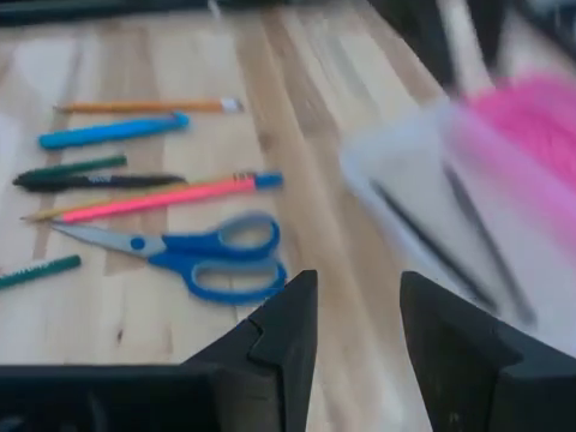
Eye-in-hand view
Give the distance from the end effector fingertips to the green pen at column 57, row 265. [centimetres] No need to be exact. Number only.
27

